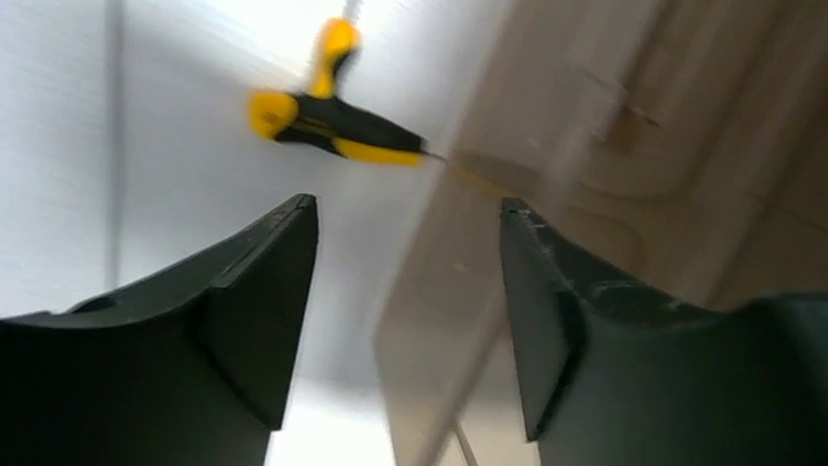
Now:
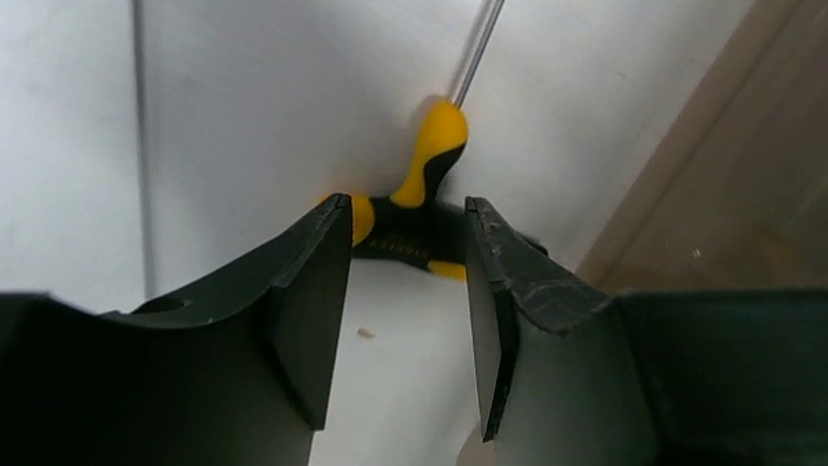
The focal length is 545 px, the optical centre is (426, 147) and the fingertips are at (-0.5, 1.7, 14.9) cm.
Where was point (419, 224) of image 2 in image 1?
[328, 112]
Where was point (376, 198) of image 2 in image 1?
[295, 94]
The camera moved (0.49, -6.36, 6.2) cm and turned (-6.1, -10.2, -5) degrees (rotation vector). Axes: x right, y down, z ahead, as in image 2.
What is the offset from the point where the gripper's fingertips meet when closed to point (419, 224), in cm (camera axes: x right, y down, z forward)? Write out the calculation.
Same point in image 1: (328, 112)
Lens distortion: small
Corrected for the turn = (328, 112) rotated by (6.1, 10.2, 5) degrees = (431, 50)
Shift in y = 50 - 224 = -174 px
Pixels from centre = 50 - 147 = -97 px
Depth = (focal length * move down - pixels from centre * move ahead) / shift = (545 * (-6.36) - (-97) * 6.2) / (-174) = (-3466.2 - (-601.4)) / (-174) = -2864.8 / (-174) = 16.5 cm
Right of the camera = (x - centre x) * depth / focal length = (419 - 426) * 16.5 / 545 = -0.2 cm
Down from the camera = (y - centre y) * depth / focal length = (224 - 147) * 16.5 / 545 = 2.3 cm
Offset = (right, down, depth) - fingertips = (-0.2, 2.3, 16.5) - (-0.5, 1.7, 14.9) = (0.3, 0.6, 1.6) cm
Between the fingers? maybe
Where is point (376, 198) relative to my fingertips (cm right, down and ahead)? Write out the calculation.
Same point in image 1: (295, 94)
Lens distortion: small
Corrected for the turn = (295, 94) rotated by (6.1, 10.2, 5) degrees = (401, 30)
Shift in y = 30 - 198 = -168 px
Pixels from centre = 30 - 147 = -117 px
Depth = (focal length * move down - pixels from centre * move ahead) / shift = (545 * (-6.36) - (-117) * 6.2) / (-168) = (-3466.2 - (-725.4)) / (-168) = -2740.8 / (-168) = 16.3 cm
Right of the camera = (x - centre x) * depth / focal length = (376 - 426) * 16.3 / 545 = -1.5 cm
Down from the camera = (y - centre y) * depth / focal length = (198 - 147) * 16.3 / 545 = 1.5 cm
Offset = (right, down, depth) - fingertips = (-1.5, 1.5, 16.3) - (-0.5, 1.7, 14.9) = (-1.0, -0.2, 1.4) cm
Between the fingers? maybe
